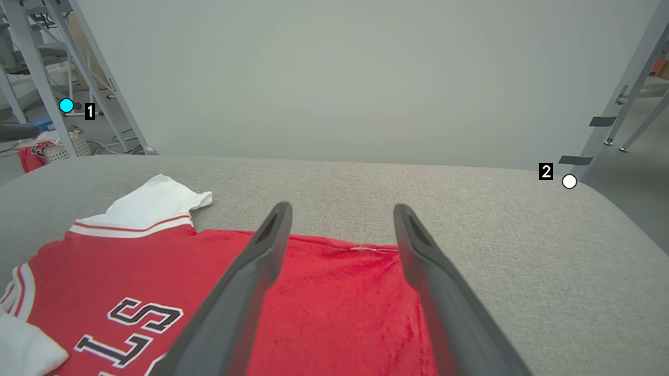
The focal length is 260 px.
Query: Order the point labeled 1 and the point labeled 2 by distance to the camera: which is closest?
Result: the point labeled 2
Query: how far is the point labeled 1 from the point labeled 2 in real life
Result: 334.6 cm
